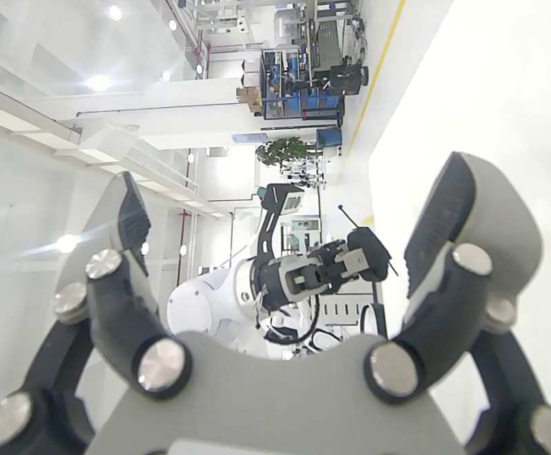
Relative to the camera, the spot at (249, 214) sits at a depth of 7.28 m.
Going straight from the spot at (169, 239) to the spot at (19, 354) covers 3.21 m.
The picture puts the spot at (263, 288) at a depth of 0.39 m.
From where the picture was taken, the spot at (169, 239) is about 7.37 m away.
